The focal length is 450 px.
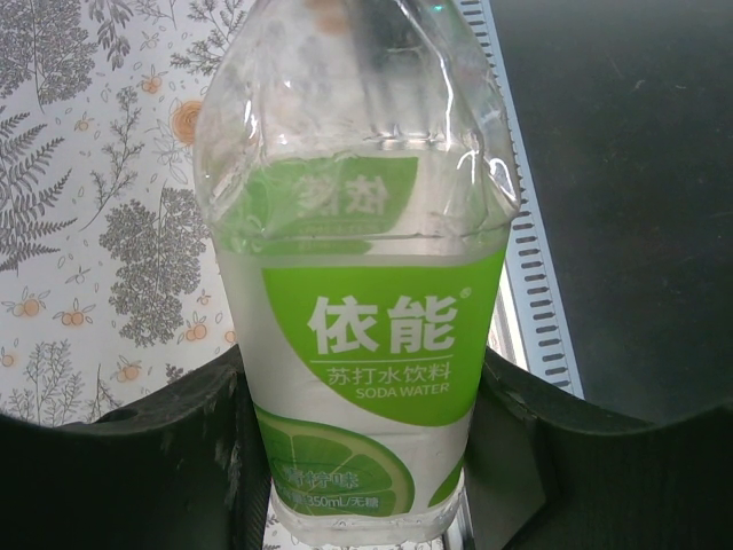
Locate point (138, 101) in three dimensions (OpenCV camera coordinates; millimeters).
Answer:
(-194, -151, 384)

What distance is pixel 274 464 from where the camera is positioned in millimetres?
104

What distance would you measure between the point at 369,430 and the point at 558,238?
0.343m

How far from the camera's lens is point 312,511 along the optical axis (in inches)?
4.29

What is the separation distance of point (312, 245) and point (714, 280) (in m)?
0.444

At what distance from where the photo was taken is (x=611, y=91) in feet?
1.353

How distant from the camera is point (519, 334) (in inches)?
14.47

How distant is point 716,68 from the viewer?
0.423 meters

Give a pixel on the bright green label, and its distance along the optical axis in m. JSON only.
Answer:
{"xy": [367, 287], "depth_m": 0.074}

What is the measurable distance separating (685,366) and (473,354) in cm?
38.3

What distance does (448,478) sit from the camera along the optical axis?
4.19 inches

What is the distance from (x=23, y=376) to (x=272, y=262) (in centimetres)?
37.1

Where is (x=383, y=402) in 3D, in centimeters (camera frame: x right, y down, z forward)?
(0.4, 2.5, 8.8)

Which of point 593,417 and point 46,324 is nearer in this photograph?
point 593,417

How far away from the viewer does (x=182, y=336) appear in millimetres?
352

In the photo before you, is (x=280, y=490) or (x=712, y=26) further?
(x=712, y=26)

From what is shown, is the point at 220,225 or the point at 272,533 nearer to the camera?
the point at 220,225

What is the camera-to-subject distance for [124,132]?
1.241 feet
